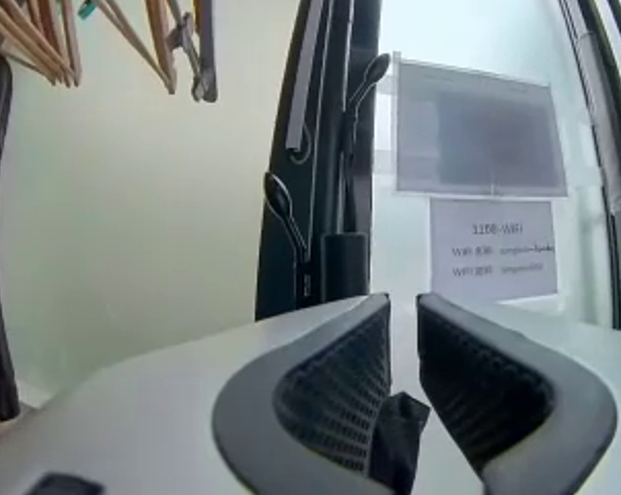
Along the viewing direction, how far away is the stand at (342, 118)? Use centimetres. -> roughly 25.8 cm
What's the camera depth reading for point (227, 268)? Use centimetres. -> roughly 59.5 cm
Next, the distance between the stand at (342, 118) and the door at (402, 311). Use centimetres. -> roughly 41.3 cm
Tell me how far into the scene point (128, 62) sits, measured from the camera. Use centimetres. -> roughly 60.9 cm
How far from the camera would you say point (161, 311) is? Use centimetres. -> roughly 60.1 cm
